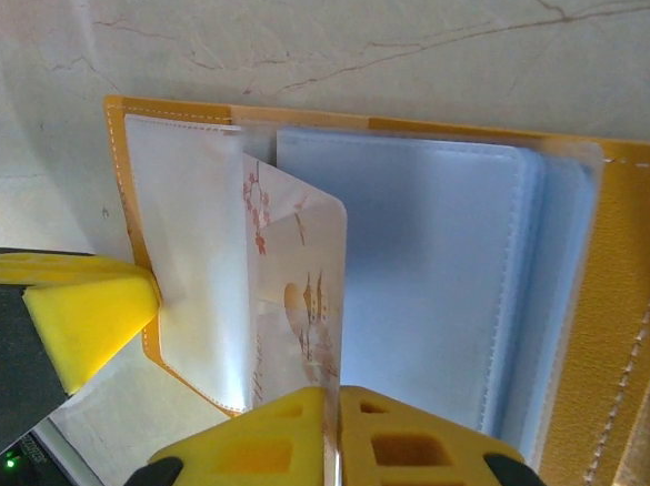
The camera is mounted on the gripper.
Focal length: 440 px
Measured from the camera, point (23, 397) is 13 cm away.
Going straight from point (23, 397) to point (613, 354) covers 15 cm.
Point (253, 74) appears at a camera distance of 12 cm.
The distance from the camera to point (562, 481) is 9 cm.
